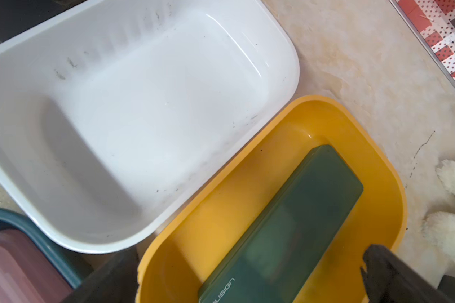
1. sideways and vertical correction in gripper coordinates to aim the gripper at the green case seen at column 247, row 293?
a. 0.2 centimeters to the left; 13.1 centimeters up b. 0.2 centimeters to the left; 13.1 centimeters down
b
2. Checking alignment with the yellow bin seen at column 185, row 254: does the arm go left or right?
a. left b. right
a
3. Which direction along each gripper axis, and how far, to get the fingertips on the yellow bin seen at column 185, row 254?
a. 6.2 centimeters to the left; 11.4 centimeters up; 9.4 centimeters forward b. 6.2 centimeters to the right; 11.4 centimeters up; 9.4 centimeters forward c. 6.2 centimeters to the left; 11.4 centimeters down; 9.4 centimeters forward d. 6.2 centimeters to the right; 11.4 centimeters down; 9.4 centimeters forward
c
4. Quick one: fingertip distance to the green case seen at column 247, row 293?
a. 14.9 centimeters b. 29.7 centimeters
a
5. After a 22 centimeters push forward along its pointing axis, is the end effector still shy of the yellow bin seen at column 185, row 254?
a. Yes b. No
b
